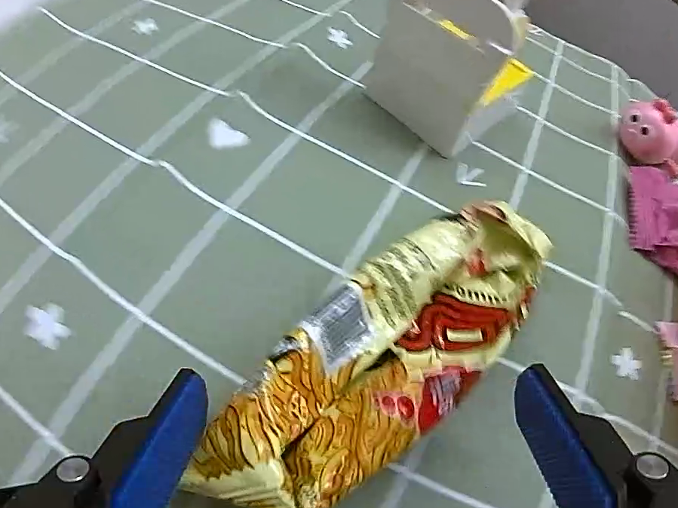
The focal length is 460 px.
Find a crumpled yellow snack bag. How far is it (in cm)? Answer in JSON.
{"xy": [364, 365], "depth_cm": 11.8}
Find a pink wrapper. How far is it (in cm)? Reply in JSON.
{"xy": [666, 221], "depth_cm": 19.7}
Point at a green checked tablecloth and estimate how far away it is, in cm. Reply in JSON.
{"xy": [62, 199], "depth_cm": 14.7}
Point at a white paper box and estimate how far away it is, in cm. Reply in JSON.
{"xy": [440, 63], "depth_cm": 17.4}
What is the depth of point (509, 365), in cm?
15.0
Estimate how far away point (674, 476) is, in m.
0.063
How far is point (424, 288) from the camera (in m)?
0.131
